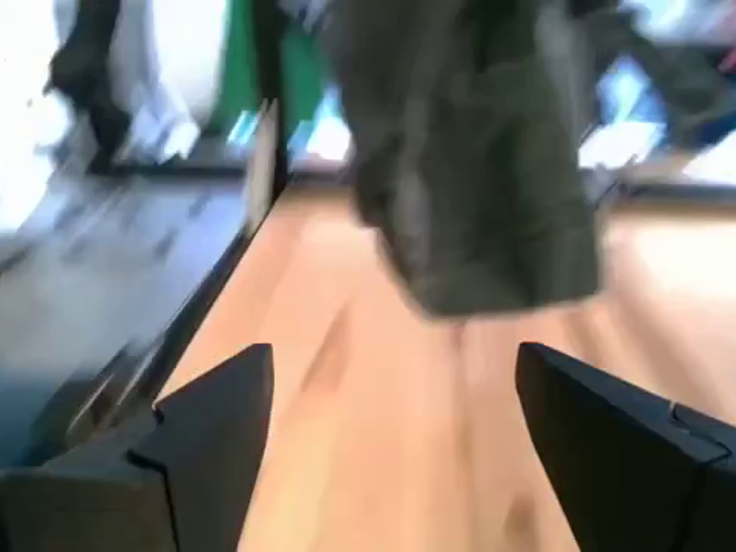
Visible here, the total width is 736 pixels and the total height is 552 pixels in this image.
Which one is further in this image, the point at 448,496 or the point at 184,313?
the point at 184,313

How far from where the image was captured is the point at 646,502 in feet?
0.224

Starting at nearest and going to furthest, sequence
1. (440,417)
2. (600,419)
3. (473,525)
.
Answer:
(600,419)
(473,525)
(440,417)

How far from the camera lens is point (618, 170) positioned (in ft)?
2.240

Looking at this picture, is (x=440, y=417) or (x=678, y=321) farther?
(x=678, y=321)

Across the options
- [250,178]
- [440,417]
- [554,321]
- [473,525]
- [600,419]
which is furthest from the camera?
[250,178]

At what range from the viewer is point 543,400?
3.75 inches

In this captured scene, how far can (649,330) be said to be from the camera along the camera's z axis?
0.423m

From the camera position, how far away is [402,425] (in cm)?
33.6

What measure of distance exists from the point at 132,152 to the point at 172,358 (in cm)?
43.5

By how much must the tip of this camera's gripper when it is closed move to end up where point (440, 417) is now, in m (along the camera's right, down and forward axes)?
(0.041, 0.078, 0.233)

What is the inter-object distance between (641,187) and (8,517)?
28.70 inches

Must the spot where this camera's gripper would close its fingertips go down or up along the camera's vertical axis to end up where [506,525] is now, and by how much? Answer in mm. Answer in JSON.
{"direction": "down", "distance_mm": 120}

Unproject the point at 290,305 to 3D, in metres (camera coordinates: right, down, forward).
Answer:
(-0.071, 0.027, 0.451)

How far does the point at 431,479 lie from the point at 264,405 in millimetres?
235

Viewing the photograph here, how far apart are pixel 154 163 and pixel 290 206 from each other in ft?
0.750

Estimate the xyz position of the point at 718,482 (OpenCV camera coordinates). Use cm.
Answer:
(4.0, 2.4, 5.7)

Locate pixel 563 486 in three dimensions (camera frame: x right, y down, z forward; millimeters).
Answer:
(35, 38, 89)

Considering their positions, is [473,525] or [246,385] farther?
[473,525]

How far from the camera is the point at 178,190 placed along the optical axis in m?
0.701

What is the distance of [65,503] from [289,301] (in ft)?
1.382

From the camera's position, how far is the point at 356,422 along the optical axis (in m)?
0.337

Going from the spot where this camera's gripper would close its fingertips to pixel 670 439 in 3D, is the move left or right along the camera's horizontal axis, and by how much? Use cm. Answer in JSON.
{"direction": "right", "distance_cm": 3.1}

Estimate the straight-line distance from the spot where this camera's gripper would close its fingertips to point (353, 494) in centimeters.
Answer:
21.3

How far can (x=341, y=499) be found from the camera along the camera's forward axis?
11.40 inches

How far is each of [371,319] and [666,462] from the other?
37.4cm

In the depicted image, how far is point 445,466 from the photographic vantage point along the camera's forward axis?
1.011 feet
